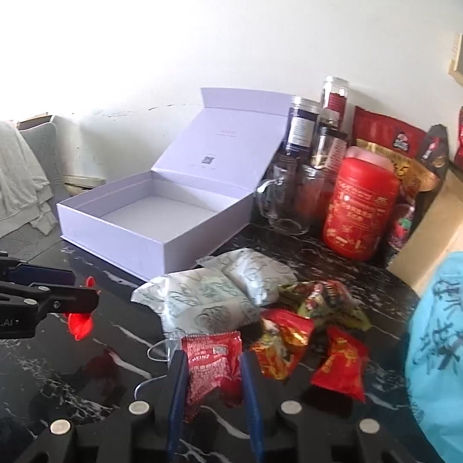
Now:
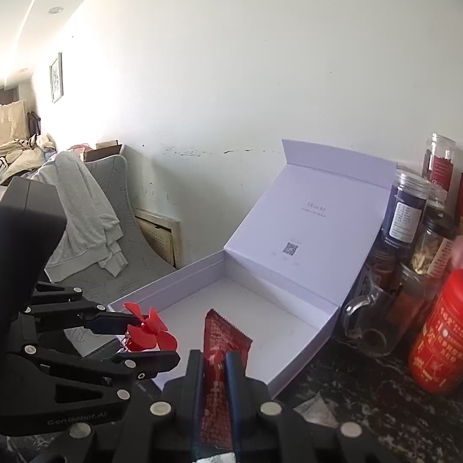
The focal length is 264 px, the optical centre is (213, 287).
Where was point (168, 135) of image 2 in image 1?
[97, 101]
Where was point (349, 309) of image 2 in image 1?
[259, 189]
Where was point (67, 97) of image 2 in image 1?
[0, 78]
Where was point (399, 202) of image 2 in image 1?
[295, 116]
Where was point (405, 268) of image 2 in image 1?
[306, 167]
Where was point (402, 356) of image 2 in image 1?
[316, 235]
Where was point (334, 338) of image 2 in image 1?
[253, 224]
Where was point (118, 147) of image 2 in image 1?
[48, 117]
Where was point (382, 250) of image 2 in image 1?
[285, 155]
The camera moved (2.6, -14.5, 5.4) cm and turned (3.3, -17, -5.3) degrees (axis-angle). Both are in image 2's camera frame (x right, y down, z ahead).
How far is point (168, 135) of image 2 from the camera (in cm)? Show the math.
Match in image 1: (97, 101)
Lens distortion: too large to triangulate
Depth: about 78.3 cm
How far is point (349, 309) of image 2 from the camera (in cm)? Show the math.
Match in image 1: (259, 189)
Lens distortion: too large to triangulate
Depth: about 28.9 cm
